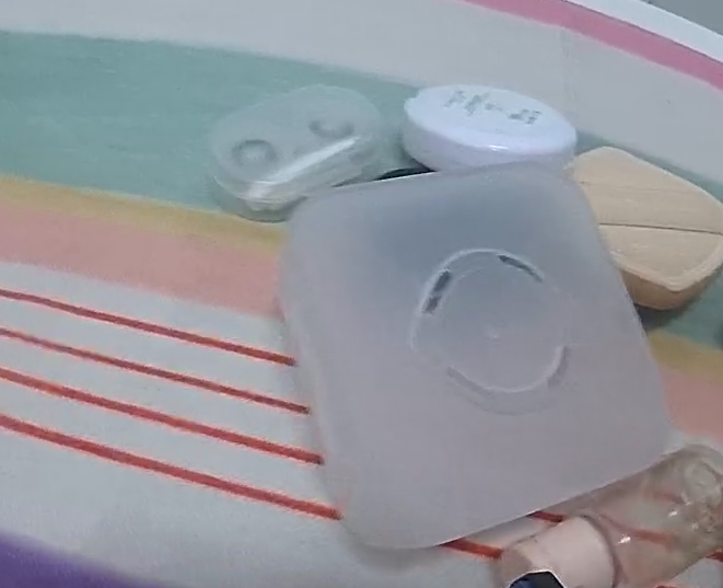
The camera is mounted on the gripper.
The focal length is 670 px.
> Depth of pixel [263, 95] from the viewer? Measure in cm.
23 cm.
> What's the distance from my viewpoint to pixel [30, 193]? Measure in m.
0.19 m.
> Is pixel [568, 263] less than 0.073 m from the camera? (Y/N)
N.
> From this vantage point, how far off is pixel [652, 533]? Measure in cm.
15 cm.
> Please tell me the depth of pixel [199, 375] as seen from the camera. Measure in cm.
16 cm.
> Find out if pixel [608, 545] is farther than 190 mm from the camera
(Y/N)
N.
